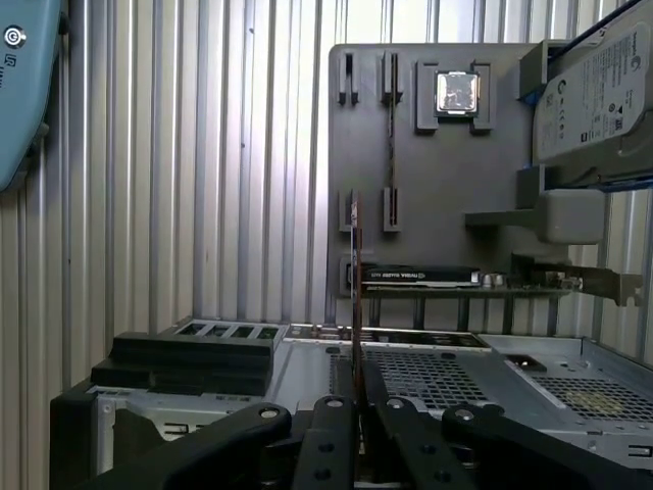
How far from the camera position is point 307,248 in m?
0.35

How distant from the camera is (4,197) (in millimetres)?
351

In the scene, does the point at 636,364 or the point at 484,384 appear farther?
the point at 636,364

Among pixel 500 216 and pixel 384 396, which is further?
pixel 500 216

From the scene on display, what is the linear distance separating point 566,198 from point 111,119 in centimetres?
35.0

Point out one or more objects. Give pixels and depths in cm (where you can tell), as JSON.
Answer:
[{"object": "ram", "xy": [355, 296]}, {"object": "long card", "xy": [430, 276], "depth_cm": 27.4}, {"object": "hard drive", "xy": [603, 92], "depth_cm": 25.0}]

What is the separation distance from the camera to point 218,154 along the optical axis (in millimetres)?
346

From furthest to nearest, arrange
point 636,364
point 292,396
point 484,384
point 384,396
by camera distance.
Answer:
point 636,364, point 484,384, point 292,396, point 384,396

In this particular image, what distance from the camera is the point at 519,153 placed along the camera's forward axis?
33.8cm

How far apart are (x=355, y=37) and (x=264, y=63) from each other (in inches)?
3.15

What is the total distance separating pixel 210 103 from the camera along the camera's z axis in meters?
0.34

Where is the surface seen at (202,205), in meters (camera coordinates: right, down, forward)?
(-0.108, -0.038, 0.349)

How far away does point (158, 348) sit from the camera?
0.22 m

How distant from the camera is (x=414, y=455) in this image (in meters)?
0.08

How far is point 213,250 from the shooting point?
0.35 m

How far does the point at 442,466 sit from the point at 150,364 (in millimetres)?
178

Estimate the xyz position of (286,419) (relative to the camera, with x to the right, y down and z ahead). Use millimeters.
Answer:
(-11, 45, 105)

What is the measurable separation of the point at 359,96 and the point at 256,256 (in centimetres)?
16.1
